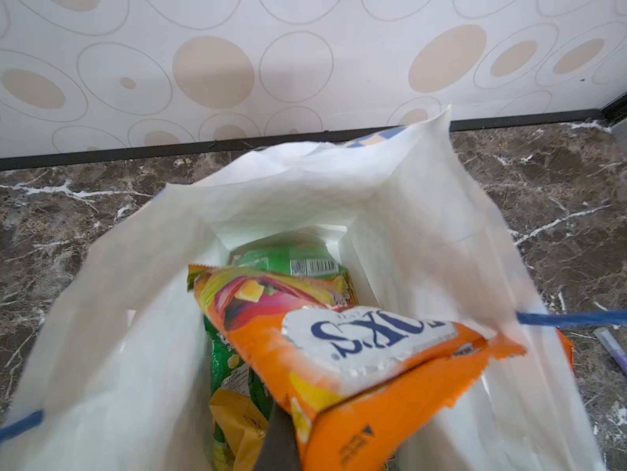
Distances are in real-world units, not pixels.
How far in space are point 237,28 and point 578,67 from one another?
546 mm

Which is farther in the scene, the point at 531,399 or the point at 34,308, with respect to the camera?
the point at 34,308

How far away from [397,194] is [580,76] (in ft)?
1.781

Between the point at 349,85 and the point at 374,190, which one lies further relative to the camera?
the point at 349,85

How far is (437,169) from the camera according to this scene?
0.477 feet

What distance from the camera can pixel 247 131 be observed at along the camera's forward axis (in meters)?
0.447

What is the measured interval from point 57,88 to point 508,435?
524 millimetres

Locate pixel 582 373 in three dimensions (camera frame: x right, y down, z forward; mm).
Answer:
(381, 184, 395)

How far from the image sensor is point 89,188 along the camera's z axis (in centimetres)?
38.0

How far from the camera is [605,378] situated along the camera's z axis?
39.7 cm

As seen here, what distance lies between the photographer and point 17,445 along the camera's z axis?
81 mm

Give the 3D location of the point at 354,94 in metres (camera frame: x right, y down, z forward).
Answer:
(0.065, -0.210, 0.422)

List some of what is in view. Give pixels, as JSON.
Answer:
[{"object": "orange-and-white snack packet", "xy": [354, 346]}]

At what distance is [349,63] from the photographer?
369 mm

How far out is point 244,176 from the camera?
0.155 metres

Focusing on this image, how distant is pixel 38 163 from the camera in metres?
0.386

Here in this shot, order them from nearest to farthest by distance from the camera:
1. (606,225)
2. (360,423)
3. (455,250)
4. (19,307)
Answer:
(360,423) → (455,250) → (19,307) → (606,225)

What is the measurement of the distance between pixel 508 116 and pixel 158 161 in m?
0.645
